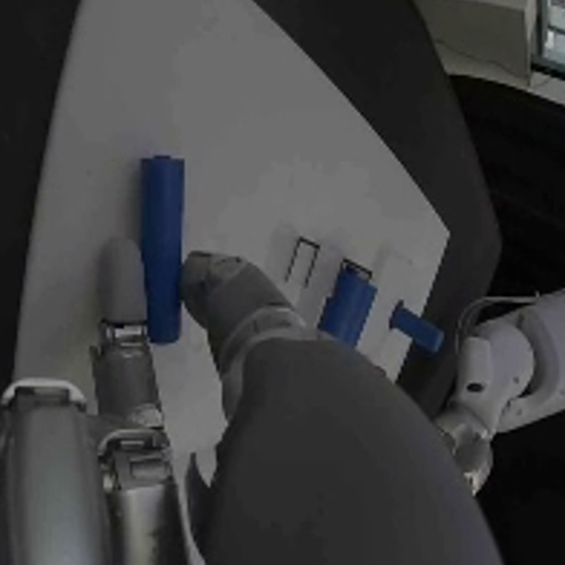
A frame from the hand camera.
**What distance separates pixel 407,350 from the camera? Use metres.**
0.414

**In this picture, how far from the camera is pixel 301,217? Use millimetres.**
203

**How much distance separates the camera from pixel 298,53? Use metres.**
0.171

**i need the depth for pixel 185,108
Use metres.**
0.135

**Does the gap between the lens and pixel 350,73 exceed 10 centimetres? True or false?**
true

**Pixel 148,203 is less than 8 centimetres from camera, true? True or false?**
false

